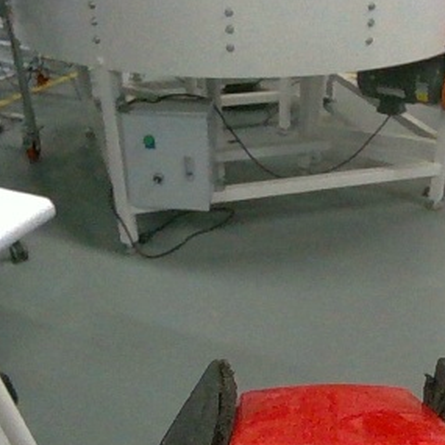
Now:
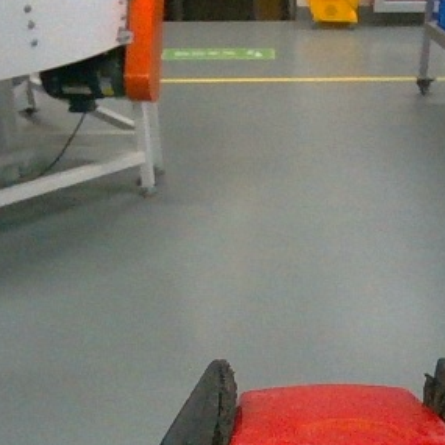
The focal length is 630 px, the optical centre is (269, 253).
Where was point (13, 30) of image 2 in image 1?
[352, 27]
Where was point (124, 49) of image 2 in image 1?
out of view
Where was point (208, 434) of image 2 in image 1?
on the gripper
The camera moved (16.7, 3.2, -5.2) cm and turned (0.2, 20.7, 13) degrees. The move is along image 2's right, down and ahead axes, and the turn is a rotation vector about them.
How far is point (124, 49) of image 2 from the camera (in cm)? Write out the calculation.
Match in image 1: out of view, so can't triangulate
Estimated depth ≈ 207.7 cm
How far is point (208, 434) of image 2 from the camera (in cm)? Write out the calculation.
Match in image 1: it moves with the camera, so can't triangulate
Estimated depth ≈ 7.9 cm
